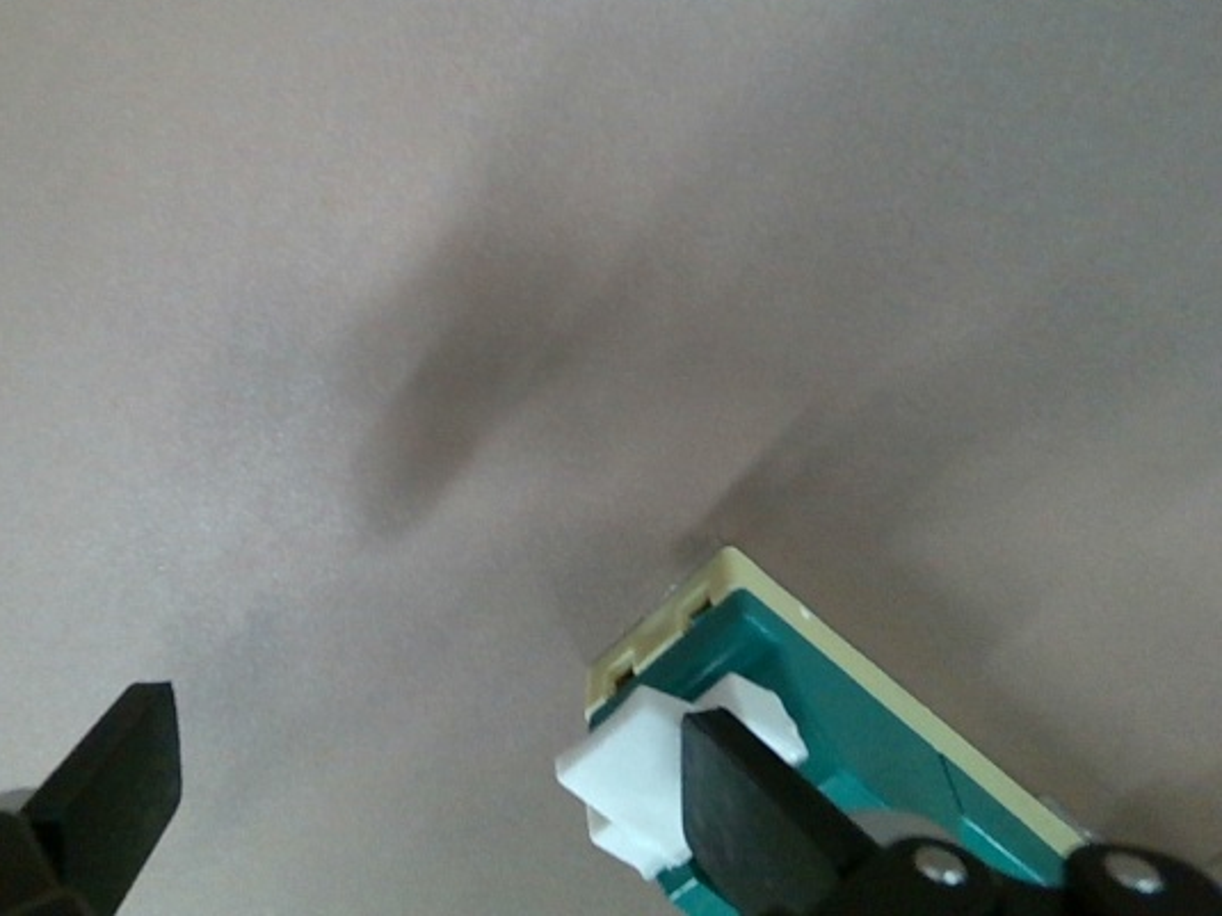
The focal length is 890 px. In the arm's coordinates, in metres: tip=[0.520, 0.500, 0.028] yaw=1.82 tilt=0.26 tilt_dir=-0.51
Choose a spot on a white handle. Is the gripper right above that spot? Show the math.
White handle: pixel (642, 782)
Spot straight below the gripper: (469, 607)
Gap right in the picture ≈ 0.038 m
Gap up in the picture ≈ -0.006 m
Picture right, in the arm's axes = (cos(yaw), sin(yaw)) = (cos(1.82), sin(1.82)) = (-0.247, 0.969)
Picture up, in the arm's axes = (-sin(yaw), cos(yaw)) = (-0.969, -0.247)
Move = gap right × picture right + gap up × picture up = 0.038 × (-0.247, 0.969) + (-0.006) × (-0.969, -0.247) = (-0.004, 0.038) m
New position = tip + move = (0.520, 0.500) + (-0.004, 0.038) = (0.516, 0.538) m
Distance to move = √((-0.004)² + 0.038²) = 0.038 m
Lined up (within 0.02 m)? 0.038 ≥ 0.02, so no
